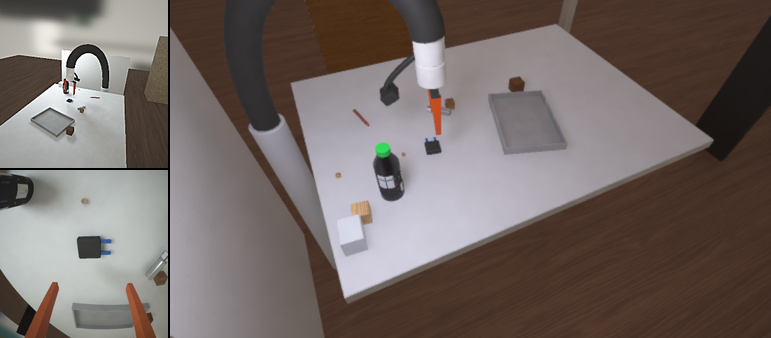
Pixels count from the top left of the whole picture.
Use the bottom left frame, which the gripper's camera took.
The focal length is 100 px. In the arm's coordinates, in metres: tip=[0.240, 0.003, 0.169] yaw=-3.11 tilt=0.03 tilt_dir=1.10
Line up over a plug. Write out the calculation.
Plug: at (91, 247)
Where the gripper would land: (93, 256)
Gap right in the picture ≈ -0.003 m
Gap up in the picture ≈ 0.017 m
Picture right, in the arm's axes = (cos(yaw), sin(yaw)) = (cos(-3.11), sin(-3.11)) = (-1.000, -0.032)
Picture up, in the arm's axes = (-sin(yaw), cos(yaw)) = (0.032, -1.000)
Move = gap right · picture right + gap up · picture up = -0.003 · (-1.000, -0.032) + 0.017 · (0.032, -1.000) = (0.004, -0.017) m
New position = tip + move = (0.240, 0.003) + (0.004, -0.017) = (0.244, -0.014) m
Length of the move = √(0.004² + (-0.017)²) = 0.017 m
Lined up before the move (within 0.02 m)? 0.017 < 0.02, so yes
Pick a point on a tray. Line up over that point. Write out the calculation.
Tray: at (103, 317)
Where the gripper would land: (93, 256)
Gap right in the picture ≈ 0.036 m
Gap up in the picture ≈ -0.256 m
Picture right, in the arm's axes = (cos(yaw), sin(yaw)) = (cos(-3.11), sin(-3.11)) = (-1.000, -0.032)
Picture up, in the arm's axes = (-sin(yaw), cos(yaw)) = (0.032, -1.000)
Move = gap right · picture right + gap up · picture up = 0.036 · (-1.000, -0.032) + (-0.256) · (0.032, -1.000) = (-0.044, 0.255) m
New position = tip + move = (0.240, 0.003) + (-0.044, 0.255) = (0.196, 0.258) m
Length of the move = √((-0.044)² + 0.255²) = 0.259 m
Lined up before the move (within 0.02 m)? 0.259 ≥ 0.02, so no
